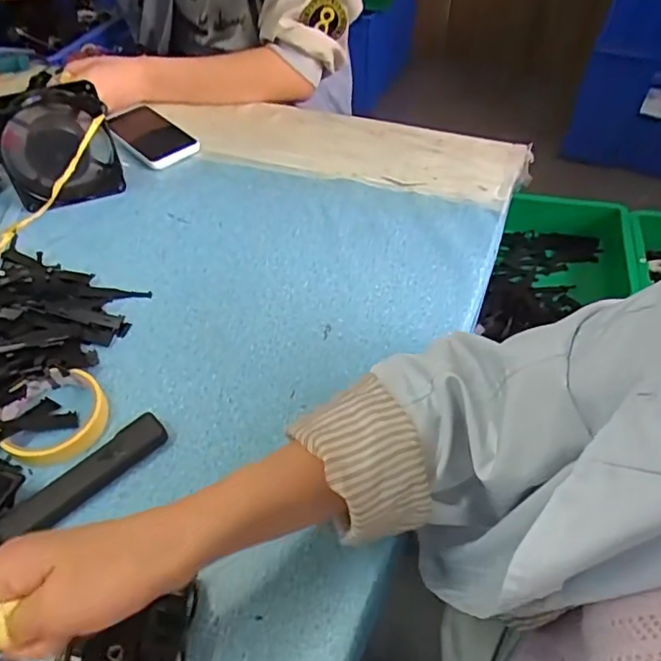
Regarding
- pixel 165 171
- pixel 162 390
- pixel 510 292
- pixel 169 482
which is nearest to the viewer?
pixel 169 482

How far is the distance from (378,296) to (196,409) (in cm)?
21.0

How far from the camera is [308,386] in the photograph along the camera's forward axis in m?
0.484

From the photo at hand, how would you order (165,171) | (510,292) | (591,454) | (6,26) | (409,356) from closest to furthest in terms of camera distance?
(591,454), (409,356), (165,171), (510,292), (6,26)

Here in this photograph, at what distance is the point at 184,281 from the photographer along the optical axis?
0.582 metres

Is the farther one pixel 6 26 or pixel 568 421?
pixel 6 26

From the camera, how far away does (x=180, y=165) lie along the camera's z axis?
0.732 metres

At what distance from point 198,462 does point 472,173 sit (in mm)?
476

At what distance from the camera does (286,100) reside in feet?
2.856

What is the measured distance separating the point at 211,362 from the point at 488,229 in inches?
13.16

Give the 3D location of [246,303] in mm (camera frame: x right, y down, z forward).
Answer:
(-84, -26, 557)

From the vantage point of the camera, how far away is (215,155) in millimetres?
739

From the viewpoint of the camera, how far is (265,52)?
82.8 centimetres

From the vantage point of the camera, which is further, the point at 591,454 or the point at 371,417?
the point at 371,417

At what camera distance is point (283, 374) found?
49.5 centimetres

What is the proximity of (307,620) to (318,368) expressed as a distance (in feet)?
0.692

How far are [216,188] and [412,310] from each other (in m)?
0.301

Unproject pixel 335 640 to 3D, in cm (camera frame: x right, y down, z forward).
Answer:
(0.3, 19.8, 34.6)

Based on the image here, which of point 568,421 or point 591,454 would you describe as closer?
point 591,454

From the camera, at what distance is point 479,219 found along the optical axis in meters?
0.643

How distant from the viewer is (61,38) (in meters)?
1.398

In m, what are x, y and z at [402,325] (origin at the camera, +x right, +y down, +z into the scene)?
(0.066, -0.003, 0.534)

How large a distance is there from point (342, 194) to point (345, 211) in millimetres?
33
